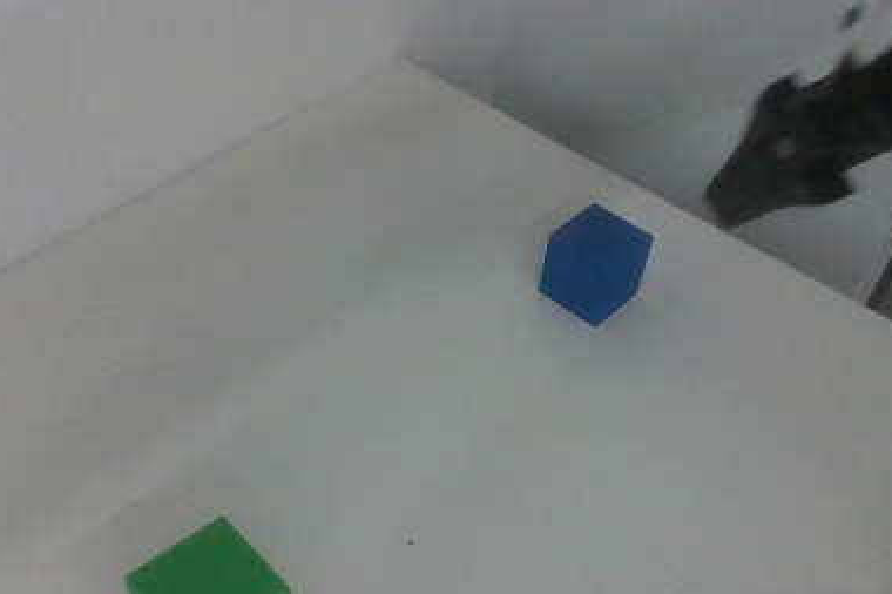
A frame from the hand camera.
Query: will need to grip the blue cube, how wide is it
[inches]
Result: Probably around 2.7 inches.
